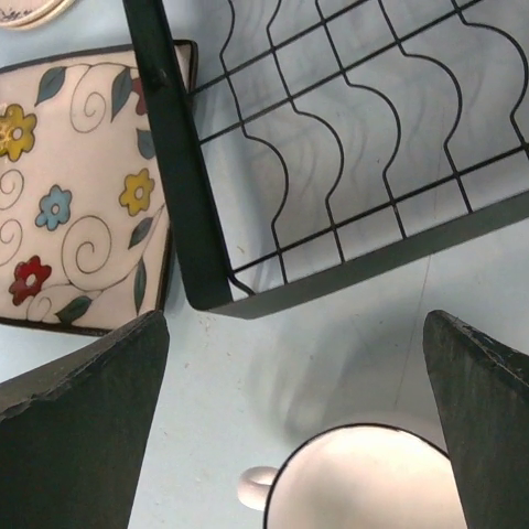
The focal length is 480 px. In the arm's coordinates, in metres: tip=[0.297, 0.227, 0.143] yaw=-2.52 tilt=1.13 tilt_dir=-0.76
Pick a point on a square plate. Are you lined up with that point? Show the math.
Square plate: at (62, 228)
Where the gripper would land if it went straight down: (383, 341)
Offset right in the picture ≈ -0.238 m
Offset up in the picture ≈ 0.089 m
Picture right, in the arm's axes = (cos(yaw), sin(yaw)) = (cos(-2.52), sin(-2.52)) = (-0.813, -0.582)
Picture up, in the arm's axes = (-sin(yaw), cos(yaw)) = (0.582, -0.813)
Move = offset right · picture right + offset up · picture up = -0.238 · (-0.813, -0.582) + 0.089 · (0.582, -0.813) = (0.245, 0.066) m
Goal = tip + move = (0.297, 0.227) + (0.245, 0.066) = (0.542, 0.293) m
Distance to move = √(0.245² + 0.066²) = 0.254 m
Lined up (within 0.02 m)? 0.254 ≥ 0.02, so no
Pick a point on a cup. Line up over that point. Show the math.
Cup: at (364, 478)
Where the gripper would land if it went straight down: (383, 341)
Offset right in the picture ≈ -0.012 m
Offset up in the picture ≈ -0.073 m
Picture right, in the arm's axes = (cos(yaw), sin(yaw)) = (cos(-2.52), sin(-2.52)) = (-0.813, -0.582)
Picture up, in the arm's axes = (-sin(yaw), cos(yaw)) = (0.582, -0.813)
Move = offset right · picture right + offset up · picture up = -0.012 · (-0.813, -0.582) + (-0.073) · (0.582, -0.813) = (-0.033, 0.066) m
Goal = tip + move = (0.297, 0.227) + (-0.033, 0.066) = (0.264, 0.293) m
Distance to move = √((-0.033)² + 0.066²) = 0.074 m
Lined up already (within 0.02 m)? 0.074 ≥ 0.02, so no
